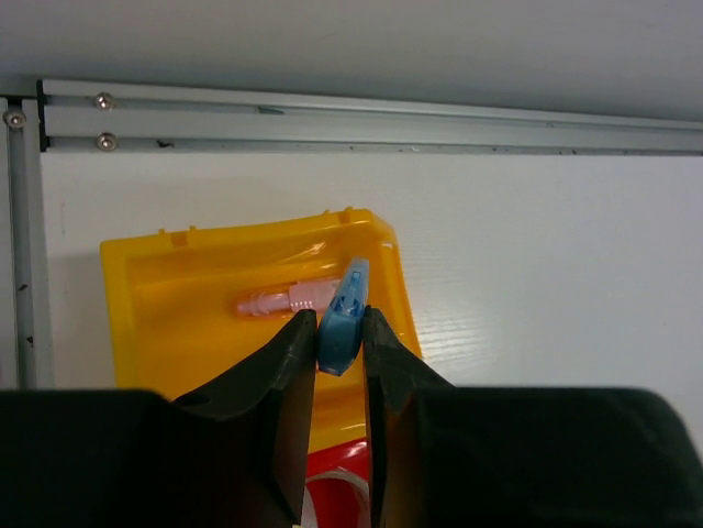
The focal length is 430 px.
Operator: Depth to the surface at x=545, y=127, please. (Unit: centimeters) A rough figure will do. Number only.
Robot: 46
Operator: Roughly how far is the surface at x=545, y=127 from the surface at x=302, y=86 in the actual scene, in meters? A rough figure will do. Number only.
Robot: 0.27
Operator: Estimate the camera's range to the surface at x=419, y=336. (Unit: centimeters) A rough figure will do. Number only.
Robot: 34
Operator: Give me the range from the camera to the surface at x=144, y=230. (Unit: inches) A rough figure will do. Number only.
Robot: 11
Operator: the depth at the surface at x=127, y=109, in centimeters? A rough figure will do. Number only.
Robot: 31
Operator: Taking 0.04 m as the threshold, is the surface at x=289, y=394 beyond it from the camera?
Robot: yes
